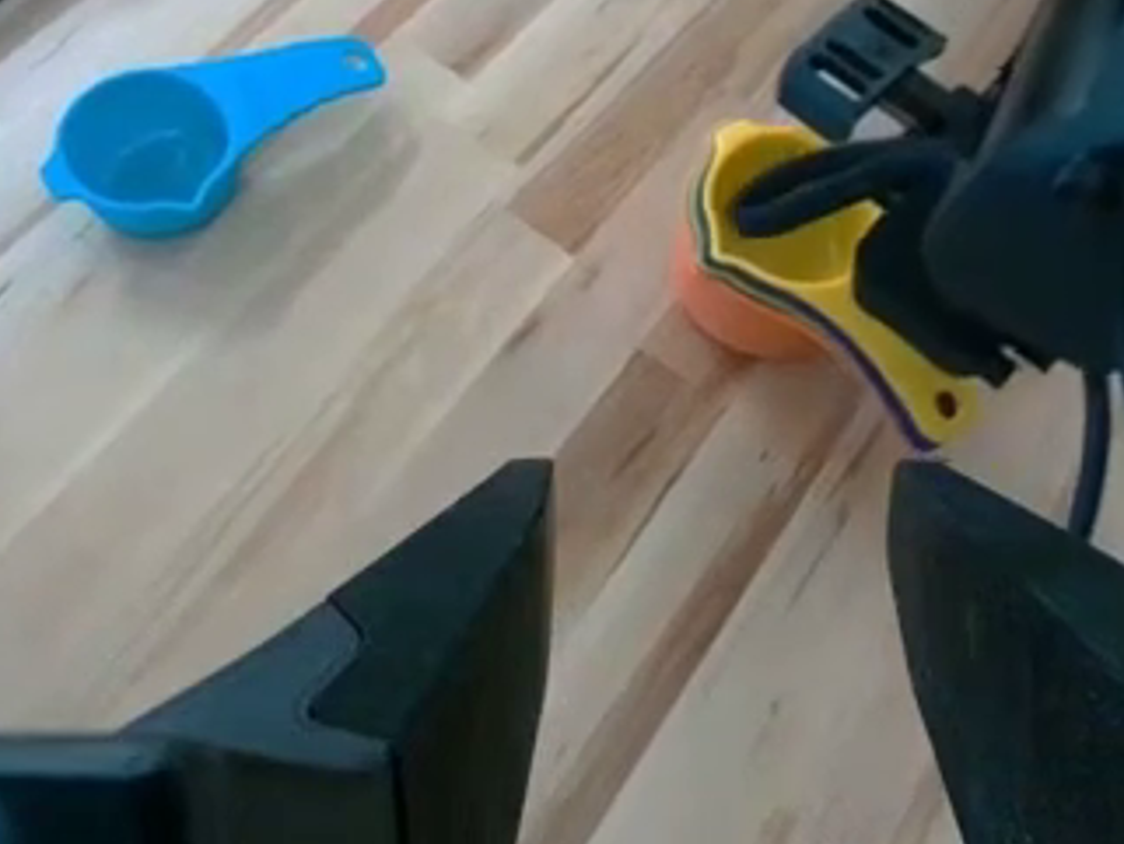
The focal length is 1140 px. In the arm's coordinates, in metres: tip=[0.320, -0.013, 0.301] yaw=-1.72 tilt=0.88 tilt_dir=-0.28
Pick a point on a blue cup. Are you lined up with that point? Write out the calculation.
Blue cup: at (162, 127)
Going straight down, the gripper lands at: (527, 838)
Error right in the image ≈ -0.162 m
Error up in the image ≈ 0.259 m
Image right, in the arm's axes = (cos(yaw), sin(yaw)) = (cos(-1.72), sin(-1.72)) = (-0.149, -0.989)
Image up, in the arm's axes = (-sin(yaw), cos(yaw)) = (0.989, -0.149)
Move = error right × image right + error up × image up = -0.162 × (-0.149, -0.989) + 0.259 × (0.989, -0.149) = (0.280, 0.122) m
New position = tip + move = (0.320, -0.013) + (0.280, 0.122) = (0.600, 0.109) m
Distance to move = √(0.280² + 0.122²) = 0.305 m
Lined up (within 0.02 m)? 0.305 ≥ 0.02, so no
